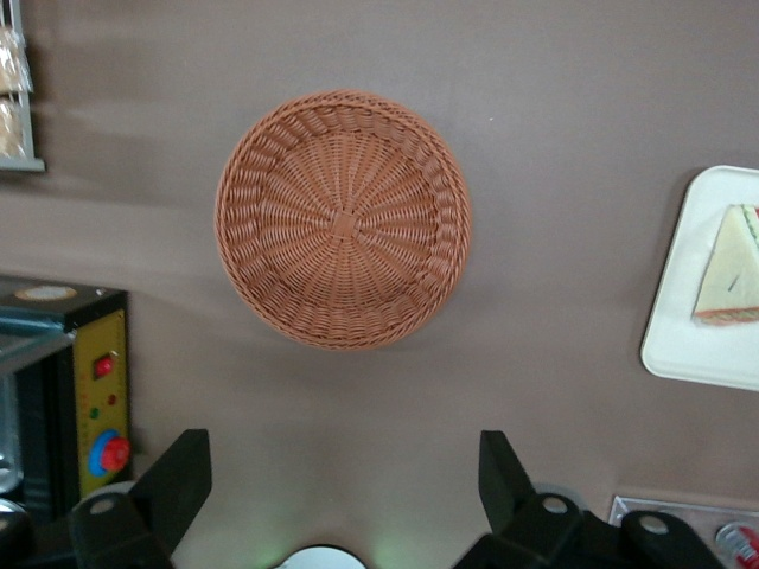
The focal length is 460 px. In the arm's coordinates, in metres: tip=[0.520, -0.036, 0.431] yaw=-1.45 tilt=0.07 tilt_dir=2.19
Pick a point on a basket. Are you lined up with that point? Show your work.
Basket: at (345, 219)
Where the gripper would land: (392, 265)
Offset right in the image ≈ -0.058 m
Offset up in the image ≈ 0.056 m
Image right, in the arm's axes = (cos(yaw), sin(yaw)) = (cos(-1.45), sin(-1.45)) = (0.121, -0.993)
Image up, in the arm's axes = (-sin(yaw), cos(yaw)) = (0.993, 0.121)
Move = offset right · image right + offset up · image up = -0.058 · (0.121, -0.993) + 0.056 · (0.993, 0.121) = (0.049, 0.064) m
New position = tip + move = (0.520, -0.036) + (0.049, 0.064) = (0.569, 0.028) m
Distance to move = √(0.049² + 0.064²) = 0.081 m
Lined up (within 0.02 m)? 0.081 ≥ 0.02, so no
